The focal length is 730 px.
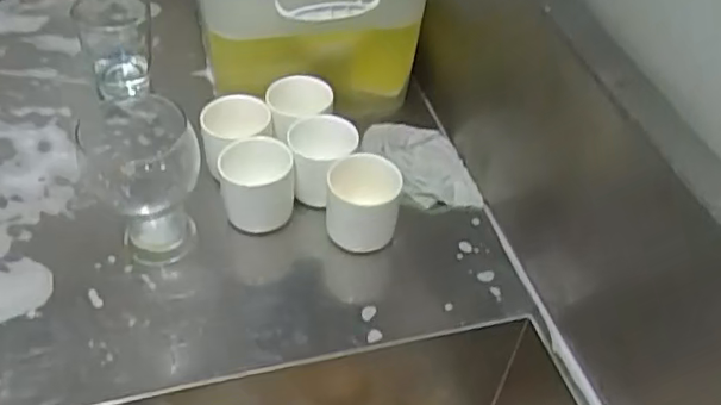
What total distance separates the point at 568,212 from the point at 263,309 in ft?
0.954

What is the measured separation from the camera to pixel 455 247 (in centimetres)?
66.6

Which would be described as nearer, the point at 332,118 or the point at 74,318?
the point at 74,318

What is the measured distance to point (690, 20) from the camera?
0.653 m

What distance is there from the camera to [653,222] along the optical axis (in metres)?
0.633

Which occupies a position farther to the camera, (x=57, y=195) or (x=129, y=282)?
(x=57, y=195)

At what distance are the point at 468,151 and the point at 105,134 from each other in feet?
1.213

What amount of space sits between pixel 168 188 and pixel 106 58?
294mm

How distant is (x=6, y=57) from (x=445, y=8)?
50.3 cm

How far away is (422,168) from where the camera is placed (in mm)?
696

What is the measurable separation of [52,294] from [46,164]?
0.536 ft

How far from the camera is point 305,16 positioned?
2.203ft

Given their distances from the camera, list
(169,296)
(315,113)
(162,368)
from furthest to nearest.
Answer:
(315,113) > (169,296) > (162,368)

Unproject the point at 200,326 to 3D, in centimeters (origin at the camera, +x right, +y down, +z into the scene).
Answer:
(-13.0, 10.1, 59.2)

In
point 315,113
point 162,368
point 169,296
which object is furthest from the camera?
point 315,113

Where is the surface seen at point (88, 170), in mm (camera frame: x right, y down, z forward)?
(-263, -31, 703)

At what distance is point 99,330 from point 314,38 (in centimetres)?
32.9

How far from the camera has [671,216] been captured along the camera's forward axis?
627 millimetres

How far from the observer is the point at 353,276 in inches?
26.58

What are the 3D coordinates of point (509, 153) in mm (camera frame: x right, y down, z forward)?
(152, -50, 742)

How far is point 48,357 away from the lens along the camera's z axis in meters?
0.562

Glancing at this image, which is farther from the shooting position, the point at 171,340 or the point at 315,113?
the point at 315,113

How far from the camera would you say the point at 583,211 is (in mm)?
661
